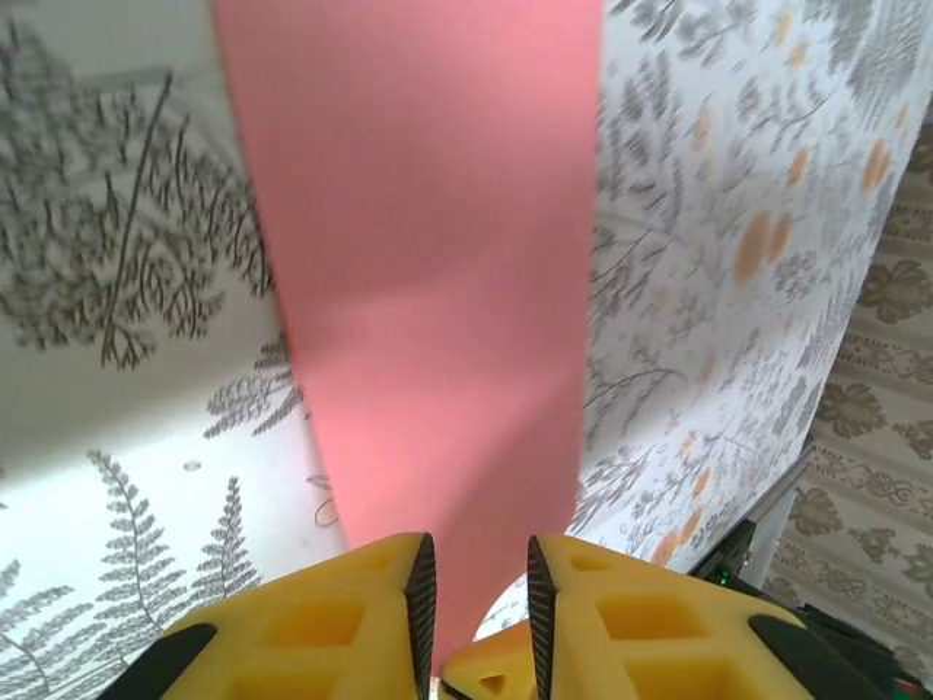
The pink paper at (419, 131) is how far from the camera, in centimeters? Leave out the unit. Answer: 12.3
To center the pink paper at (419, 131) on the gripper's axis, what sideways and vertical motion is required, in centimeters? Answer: left 1.3 / up 6.1
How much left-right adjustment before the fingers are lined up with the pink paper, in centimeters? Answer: left 1.3
